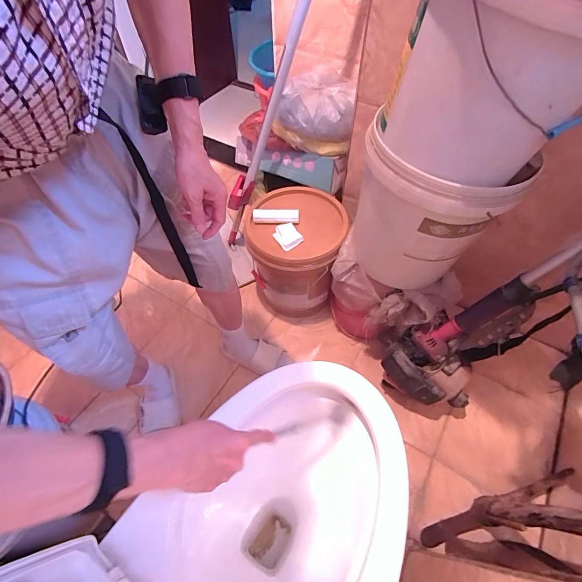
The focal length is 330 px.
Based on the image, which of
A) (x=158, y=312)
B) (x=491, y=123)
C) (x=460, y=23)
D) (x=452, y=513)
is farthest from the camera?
(x=158, y=312)

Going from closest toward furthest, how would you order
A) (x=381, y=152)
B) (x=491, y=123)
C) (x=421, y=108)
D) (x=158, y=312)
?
1. (x=491, y=123)
2. (x=421, y=108)
3. (x=381, y=152)
4. (x=158, y=312)

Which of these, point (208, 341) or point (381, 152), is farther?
point (208, 341)

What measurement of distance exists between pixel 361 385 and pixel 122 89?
59.6 cm

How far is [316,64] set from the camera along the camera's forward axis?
1112 mm

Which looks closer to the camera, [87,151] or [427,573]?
[87,151]

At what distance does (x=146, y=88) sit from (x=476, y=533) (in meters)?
1.163

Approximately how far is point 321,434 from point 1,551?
1.982ft

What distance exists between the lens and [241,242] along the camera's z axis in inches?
53.49

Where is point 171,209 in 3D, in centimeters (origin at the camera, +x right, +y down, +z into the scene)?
(-20.2, -13.8, 56.2)

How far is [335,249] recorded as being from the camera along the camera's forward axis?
0.900m

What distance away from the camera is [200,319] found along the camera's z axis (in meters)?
1.194

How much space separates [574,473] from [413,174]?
0.846 meters

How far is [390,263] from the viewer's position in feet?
2.458

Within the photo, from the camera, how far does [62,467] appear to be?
27.0cm

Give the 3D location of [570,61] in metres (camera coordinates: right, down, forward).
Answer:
(0.339, -0.278, 0.402)

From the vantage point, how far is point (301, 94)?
3.235ft

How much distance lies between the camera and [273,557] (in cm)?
68.6

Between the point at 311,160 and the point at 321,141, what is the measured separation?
0.225ft

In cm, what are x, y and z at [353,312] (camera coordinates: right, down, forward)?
(19.1, 6.6, 100.5)

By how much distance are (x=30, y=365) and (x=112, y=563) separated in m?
1.013

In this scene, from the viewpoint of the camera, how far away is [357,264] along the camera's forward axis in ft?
2.844
